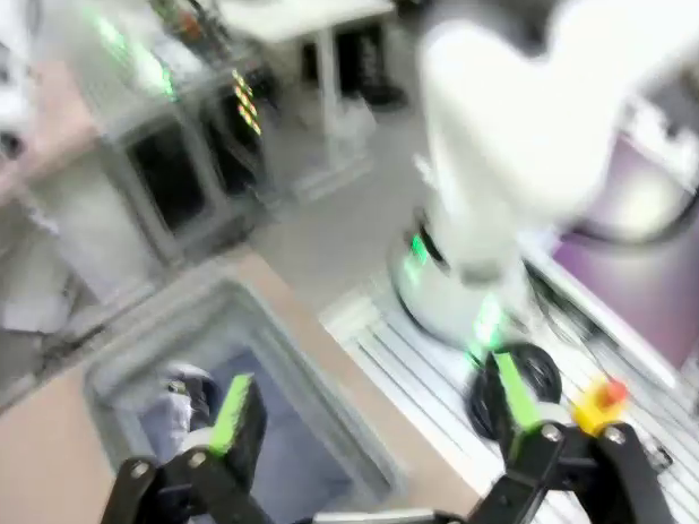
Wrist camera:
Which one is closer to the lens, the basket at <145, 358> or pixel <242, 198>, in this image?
basket at <145, 358>

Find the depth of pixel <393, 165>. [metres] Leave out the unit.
2.022

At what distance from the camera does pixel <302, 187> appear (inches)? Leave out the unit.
75.9

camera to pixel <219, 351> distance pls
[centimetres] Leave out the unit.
44.1

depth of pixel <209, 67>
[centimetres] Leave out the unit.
125.4

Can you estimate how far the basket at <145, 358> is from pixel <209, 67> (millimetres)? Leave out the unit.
1186

